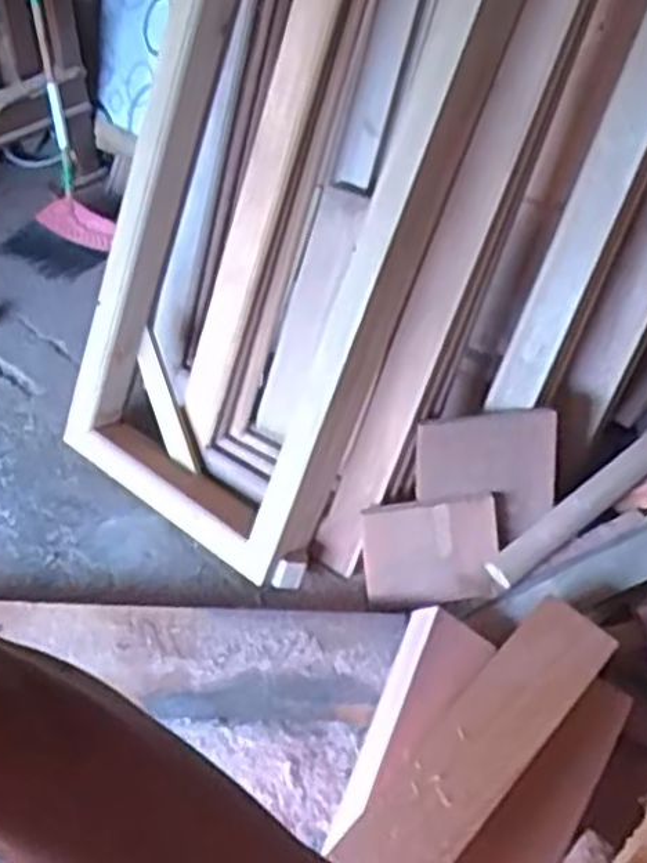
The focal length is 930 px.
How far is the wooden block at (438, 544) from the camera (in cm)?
145.0
